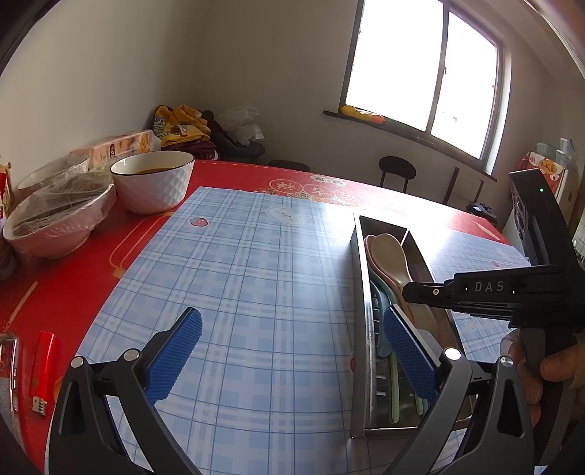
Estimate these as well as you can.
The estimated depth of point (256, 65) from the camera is 94.9cm.
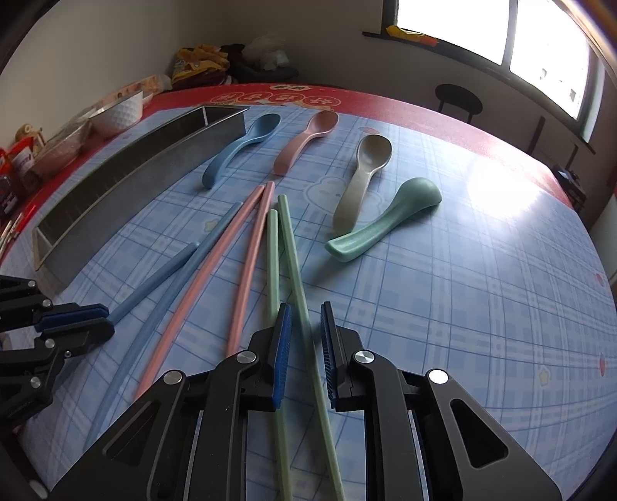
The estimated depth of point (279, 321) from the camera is 10.4cm.
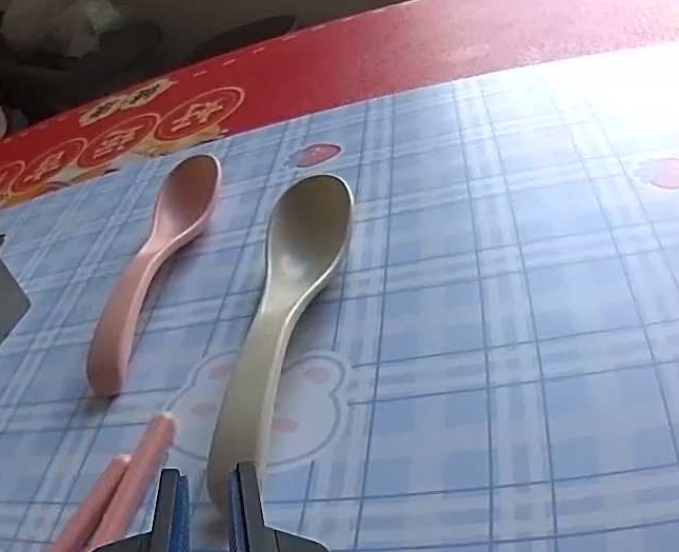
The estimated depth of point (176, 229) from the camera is 30.1cm.
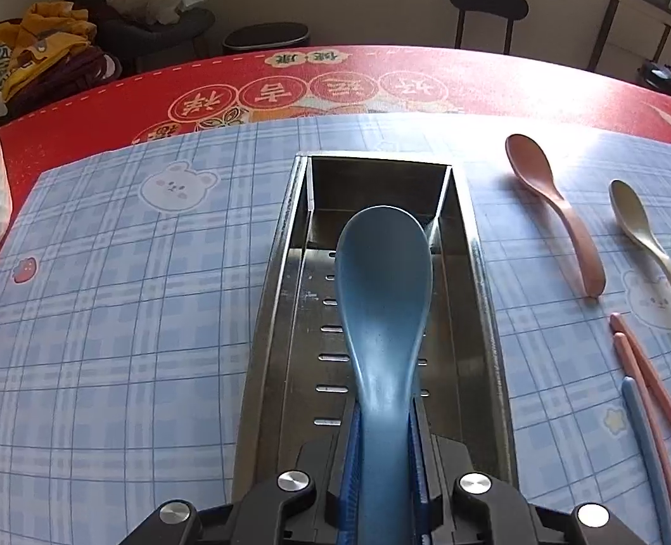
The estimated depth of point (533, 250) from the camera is 22.8cm.
